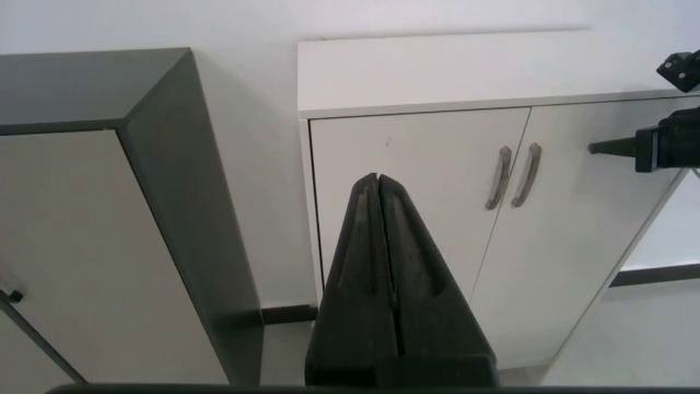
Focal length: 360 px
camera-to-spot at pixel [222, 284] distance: 56.7 centimetres
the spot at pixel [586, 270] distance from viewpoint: 51.0 centimetres
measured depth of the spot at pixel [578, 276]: 51.6 centimetres
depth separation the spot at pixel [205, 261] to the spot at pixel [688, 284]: 47.0 centimetres
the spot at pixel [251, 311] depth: 76.3 centimetres
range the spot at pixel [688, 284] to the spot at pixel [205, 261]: 122.4 centimetres
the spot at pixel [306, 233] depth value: 73.7 centimetres
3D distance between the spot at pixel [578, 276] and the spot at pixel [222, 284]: 53.3 centimetres
